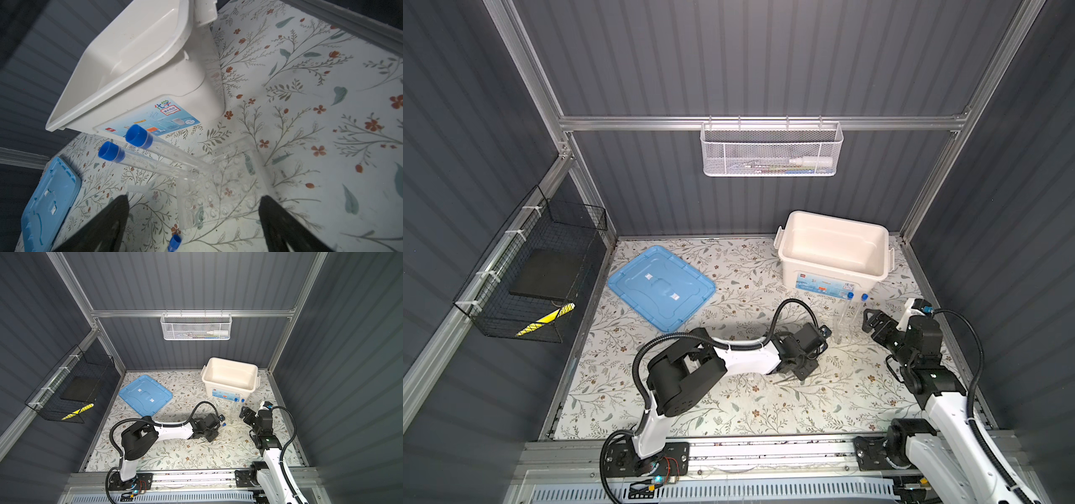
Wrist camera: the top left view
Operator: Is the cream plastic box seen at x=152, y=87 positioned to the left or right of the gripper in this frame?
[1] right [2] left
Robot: 2
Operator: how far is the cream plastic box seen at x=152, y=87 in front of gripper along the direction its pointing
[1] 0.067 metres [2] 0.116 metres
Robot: 2
